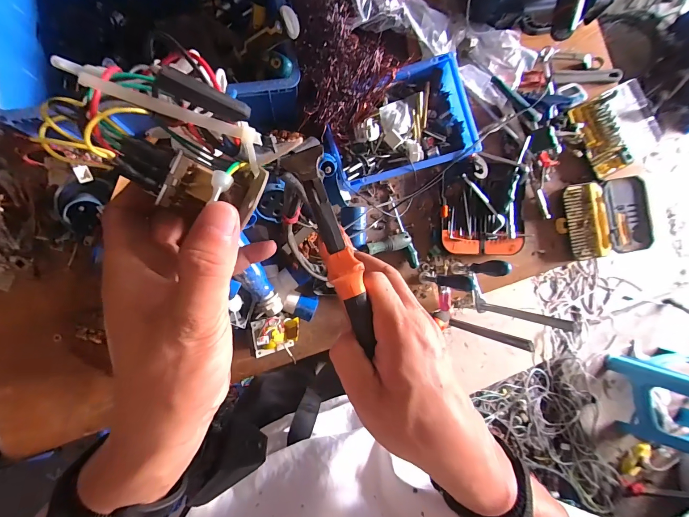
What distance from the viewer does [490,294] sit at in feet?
5.743

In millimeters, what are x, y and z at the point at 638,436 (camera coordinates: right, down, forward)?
(1570, 949, 1721)

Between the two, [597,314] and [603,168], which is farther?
[597,314]

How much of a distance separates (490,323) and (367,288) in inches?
58.78

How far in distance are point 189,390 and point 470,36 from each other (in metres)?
0.906

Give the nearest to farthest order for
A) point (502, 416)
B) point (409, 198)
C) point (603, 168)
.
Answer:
point (409, 198) → point (603, 168) → point (502, 416)

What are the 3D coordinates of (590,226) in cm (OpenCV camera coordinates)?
(61.8, -8.0, 80.9)

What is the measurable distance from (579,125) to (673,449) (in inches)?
77.04

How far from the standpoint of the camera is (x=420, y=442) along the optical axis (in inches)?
7.23

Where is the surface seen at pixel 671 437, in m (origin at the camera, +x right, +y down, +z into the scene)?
(1.692, 0.924, 1.668)

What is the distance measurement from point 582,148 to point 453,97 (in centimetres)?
37.8

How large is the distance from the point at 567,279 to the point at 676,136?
107.9 centimetres

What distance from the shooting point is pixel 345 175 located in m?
0.661

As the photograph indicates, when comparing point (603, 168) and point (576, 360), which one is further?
point (576, 360)

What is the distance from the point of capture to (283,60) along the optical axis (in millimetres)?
533

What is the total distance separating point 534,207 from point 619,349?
5.047 ft

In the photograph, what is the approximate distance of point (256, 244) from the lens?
22.4cm

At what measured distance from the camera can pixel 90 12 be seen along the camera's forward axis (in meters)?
0.653

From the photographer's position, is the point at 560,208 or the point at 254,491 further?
the point at 560,208

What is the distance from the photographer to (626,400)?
169.5 cm

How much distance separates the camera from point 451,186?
0.781 m

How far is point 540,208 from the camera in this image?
0.815 m

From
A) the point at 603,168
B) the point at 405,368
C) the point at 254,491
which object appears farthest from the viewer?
the point at 603,168
